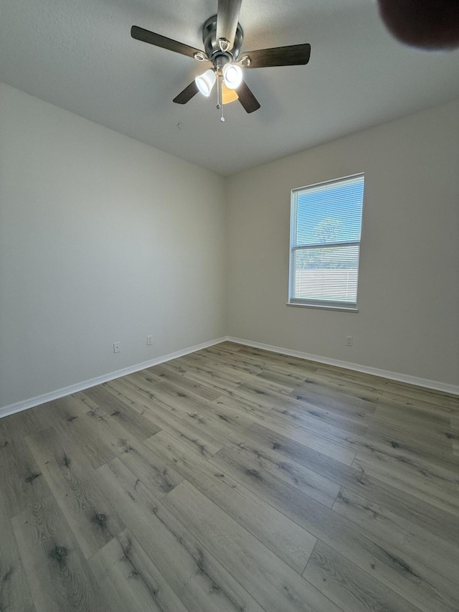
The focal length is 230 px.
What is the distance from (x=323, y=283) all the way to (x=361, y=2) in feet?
7.74

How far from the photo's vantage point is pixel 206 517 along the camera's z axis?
1164 millimetres

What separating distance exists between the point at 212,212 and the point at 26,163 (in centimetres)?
233

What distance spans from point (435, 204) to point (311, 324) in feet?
5.92

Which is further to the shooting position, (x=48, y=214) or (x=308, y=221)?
(x=308, y=221)

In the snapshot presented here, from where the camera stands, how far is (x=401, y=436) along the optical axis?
5.66ft

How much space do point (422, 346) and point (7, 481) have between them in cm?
358

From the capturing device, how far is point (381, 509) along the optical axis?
1200 millimetres

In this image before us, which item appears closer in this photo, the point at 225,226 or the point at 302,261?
the point at 302,261

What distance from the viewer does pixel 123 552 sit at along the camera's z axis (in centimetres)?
102

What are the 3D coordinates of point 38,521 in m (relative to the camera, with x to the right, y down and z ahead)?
(-0.95, 1.07, 1.15)

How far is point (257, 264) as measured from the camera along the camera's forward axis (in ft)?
12.1

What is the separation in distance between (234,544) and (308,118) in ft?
11.1

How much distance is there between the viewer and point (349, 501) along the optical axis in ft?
4.08

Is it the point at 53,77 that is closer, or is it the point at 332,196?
the point at 53,77

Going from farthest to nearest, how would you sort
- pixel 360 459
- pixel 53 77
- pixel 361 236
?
pixel 361 236
pixel 53 77
pixel 360 459

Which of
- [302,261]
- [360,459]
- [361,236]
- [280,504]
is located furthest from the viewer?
[302,261]

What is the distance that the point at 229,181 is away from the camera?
3906 mm

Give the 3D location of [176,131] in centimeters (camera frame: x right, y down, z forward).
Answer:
(-60, -195, 259)

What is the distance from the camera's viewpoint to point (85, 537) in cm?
108

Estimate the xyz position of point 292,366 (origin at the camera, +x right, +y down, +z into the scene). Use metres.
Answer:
(0.83, 0.80, 3.02)

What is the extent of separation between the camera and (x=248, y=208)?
371 centimetres

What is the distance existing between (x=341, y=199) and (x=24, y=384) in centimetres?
393
